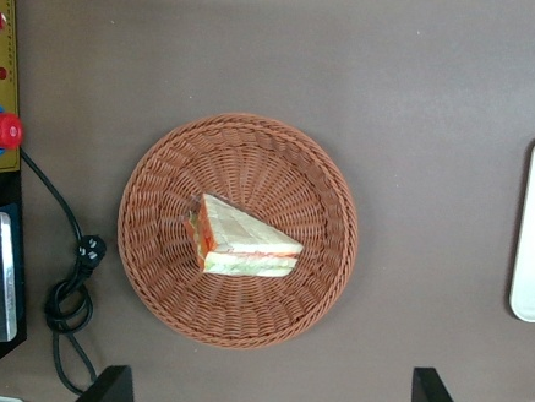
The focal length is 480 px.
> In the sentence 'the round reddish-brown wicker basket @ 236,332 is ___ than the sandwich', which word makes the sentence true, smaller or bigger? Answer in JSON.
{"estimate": "bigger"}
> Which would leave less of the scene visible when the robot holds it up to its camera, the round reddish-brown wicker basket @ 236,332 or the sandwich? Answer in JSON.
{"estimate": "the round reddish-brown wicker basket"}
